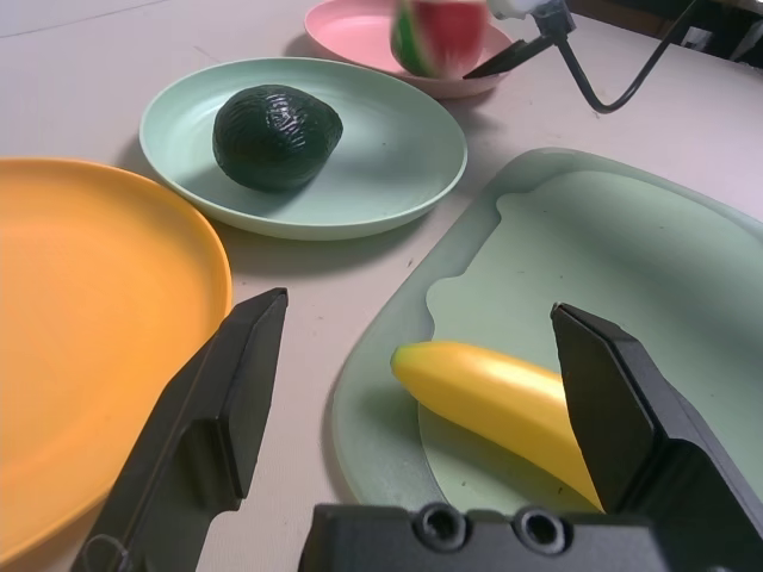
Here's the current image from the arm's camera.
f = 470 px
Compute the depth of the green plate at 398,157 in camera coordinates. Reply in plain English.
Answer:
The z-distance from the camera to the green plate at 398,157 is 32.0 centimetres.
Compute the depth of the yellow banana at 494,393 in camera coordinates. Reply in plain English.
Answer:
The z-distance from the camera to the yellow banana at 494,393 is 16.6 centimetres.
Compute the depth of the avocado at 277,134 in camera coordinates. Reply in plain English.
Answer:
The z-distance from the camera to the avocado at 277,134 is 24.5 centimetres.
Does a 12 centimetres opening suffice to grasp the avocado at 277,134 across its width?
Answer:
yes
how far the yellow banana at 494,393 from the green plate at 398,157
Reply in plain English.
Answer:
Measured in 3D, the distance from the yellow banana at 494,393 to the green plate at 398,157 is 20.0 centimetres.
